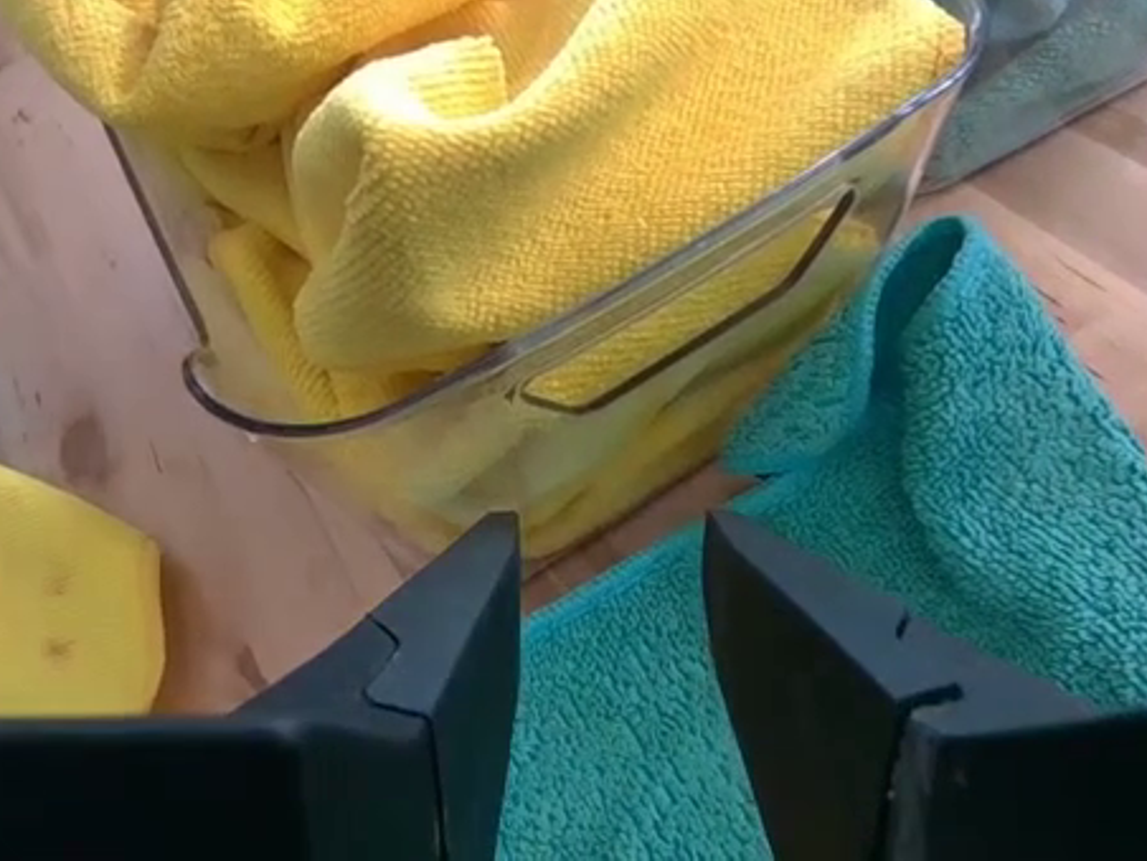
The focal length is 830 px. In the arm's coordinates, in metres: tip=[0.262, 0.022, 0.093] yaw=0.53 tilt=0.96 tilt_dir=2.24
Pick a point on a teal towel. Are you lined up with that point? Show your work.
Teal towel: at (988, 481)
Spot straight below the gripper: (679, 735)
Gap right in the image ≈ 0.077 m
Gap up in the image ≈ 0.046 m
Image right, in the arm's axes = (cos(yaw), sin(yaw)) = (cos(0.53), sin(0.53)) = (0.863, 0.506)
Image up, in the arm's axes = (-sin(yaw), cos(yaw)) = (-0.506, 0.863)
Move = gap right × image right + gap up × image up = 0.077 × (0.863, 0.506) + 0.046 × (-0.506, 0.863) = (0.043, 0.079) m
Goal = tip + move = (0.262, 0.022) + (0.043, 0.079) = (0.305, 0.101) m
Length of the move = √(0.043² + 0.079²) = 0.090 m
Lined up (within 0.02 m)? 0.090 ≥ 0.02, so no
